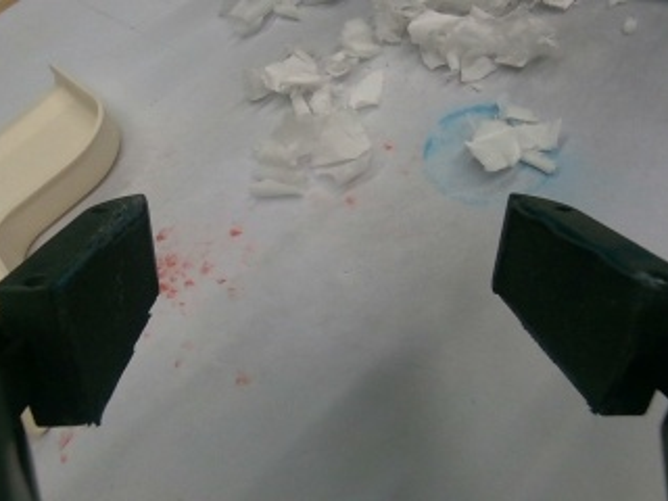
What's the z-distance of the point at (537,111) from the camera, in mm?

176 mm

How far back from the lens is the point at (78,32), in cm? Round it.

29 cm

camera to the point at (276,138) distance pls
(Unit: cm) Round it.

20 cm

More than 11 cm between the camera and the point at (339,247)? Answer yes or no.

yes

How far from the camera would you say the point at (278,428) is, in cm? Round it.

13 cm

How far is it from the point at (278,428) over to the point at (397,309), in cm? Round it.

5 cm

